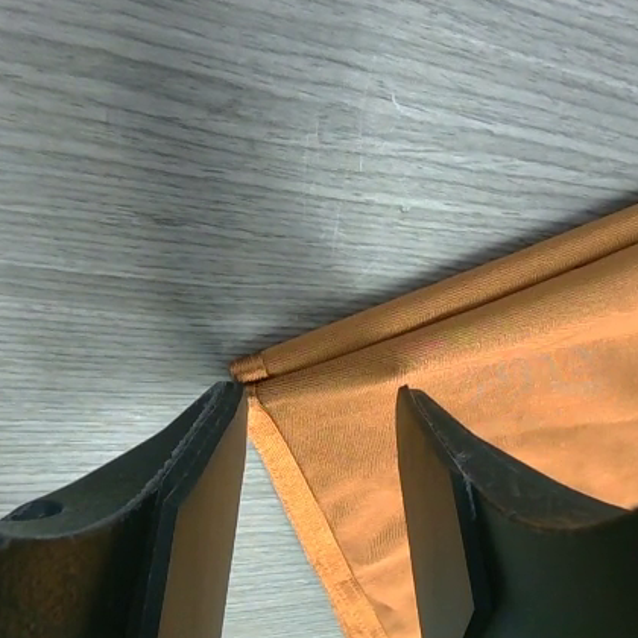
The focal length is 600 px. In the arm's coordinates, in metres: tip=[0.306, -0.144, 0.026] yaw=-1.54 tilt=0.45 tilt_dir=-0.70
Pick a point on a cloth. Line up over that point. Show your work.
Cloth: at (632, 354)
Spot straight below the gripper: (306, 371)
Gap right in the image ≈ 0.108 m
Gap up in the image ≈ -0.014 m, after correcting for the viewing angle (in raw pixels, the point is above the landing spot)
Image right, in the arm's axes = (cos(yaw), sin(yaw)) = (cos(-1.54), sin(-1.54)) = (0.031, -1.000)
Image up, in the arm's axes = (-sin(yaw), cos(yaw)) = (1.000, 0.031)
Move = gap right × image right + gap up × image up = 0.108 × (0.031, -1.000) + (-0.014) × (1.000, 0.031) = (-0.011, -0.108) m
New position = tip + move = (0.306, -0.144) + (-0.011, -0.108) = (0.295, -0.252) m
Length of the move = √((-0.011)² + (-0.108)²) = 0.109 m
Already lined up (within 0.02 m)? 0.109 ≥ 0.02, so no
